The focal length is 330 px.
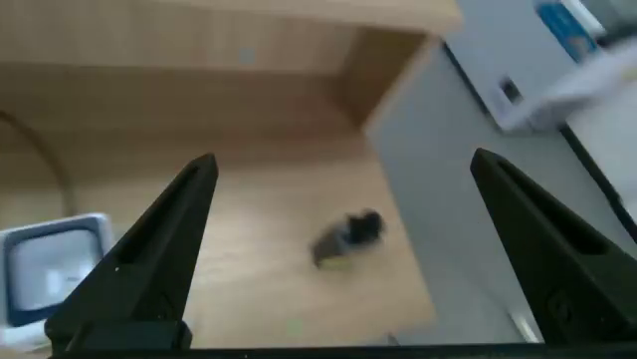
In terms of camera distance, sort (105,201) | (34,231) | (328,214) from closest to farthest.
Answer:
(34,231) → (105,201) → (328,214)

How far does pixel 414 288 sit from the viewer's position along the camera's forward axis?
0.517m

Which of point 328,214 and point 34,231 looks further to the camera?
point 328,214

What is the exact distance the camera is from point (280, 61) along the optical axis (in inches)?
23.42

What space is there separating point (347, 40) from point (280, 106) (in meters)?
0.175

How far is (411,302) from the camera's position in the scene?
50.5 cm

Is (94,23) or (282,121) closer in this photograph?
(94,23)

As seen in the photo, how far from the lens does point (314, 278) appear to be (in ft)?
1.551

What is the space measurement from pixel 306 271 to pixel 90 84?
1.449 feet

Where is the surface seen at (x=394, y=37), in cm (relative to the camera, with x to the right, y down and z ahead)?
(11.9, -21.9, 49.9)

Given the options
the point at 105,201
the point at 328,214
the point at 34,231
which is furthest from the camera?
the point at 328,214

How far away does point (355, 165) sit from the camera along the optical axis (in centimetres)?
59.6

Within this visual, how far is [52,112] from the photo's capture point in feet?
1.511

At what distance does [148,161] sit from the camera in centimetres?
47.5

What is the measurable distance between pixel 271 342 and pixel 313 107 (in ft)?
1.364

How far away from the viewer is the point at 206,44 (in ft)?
1.689

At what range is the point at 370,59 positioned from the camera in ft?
1.839

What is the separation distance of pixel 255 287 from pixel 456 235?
4.351 ft

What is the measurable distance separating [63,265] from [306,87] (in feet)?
1.598

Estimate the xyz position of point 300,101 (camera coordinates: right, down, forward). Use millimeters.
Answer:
(-35, -151, 630)

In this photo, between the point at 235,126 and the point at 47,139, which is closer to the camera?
the point at 47,139

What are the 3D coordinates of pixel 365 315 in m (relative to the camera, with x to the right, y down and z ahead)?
(0.070, 0.200, 0.473)

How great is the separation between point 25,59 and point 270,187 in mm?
384
